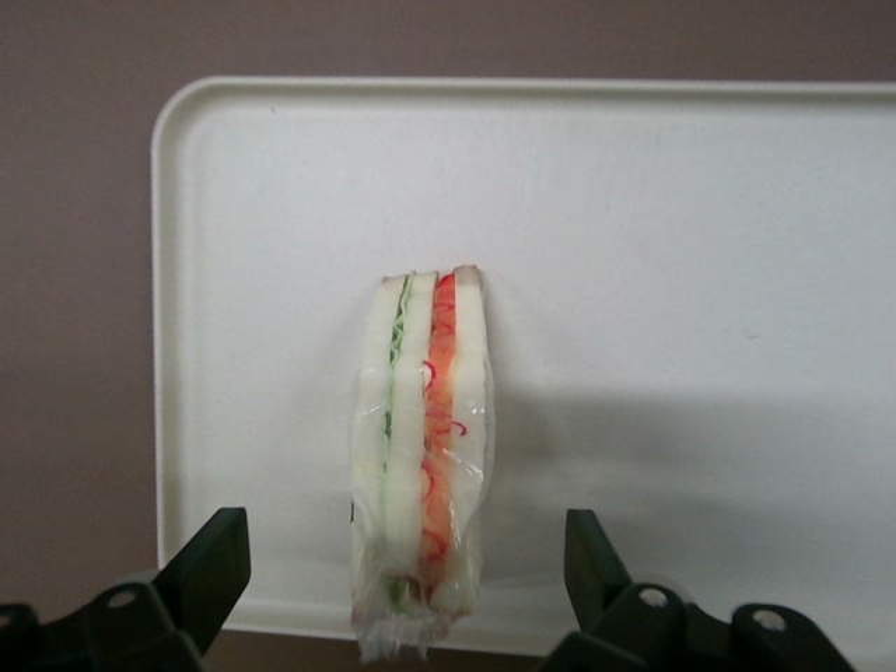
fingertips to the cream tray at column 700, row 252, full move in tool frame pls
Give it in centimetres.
Roughly 12.5 cm right, 7.9 cm up and 9.5 cm forward.
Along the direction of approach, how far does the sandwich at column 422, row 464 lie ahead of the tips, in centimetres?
Around 2.4 cm to go.
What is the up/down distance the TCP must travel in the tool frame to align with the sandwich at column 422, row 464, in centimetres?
Should be 0.7 cm up.
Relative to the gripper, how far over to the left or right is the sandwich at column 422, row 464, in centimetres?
0.2 cm right or so.
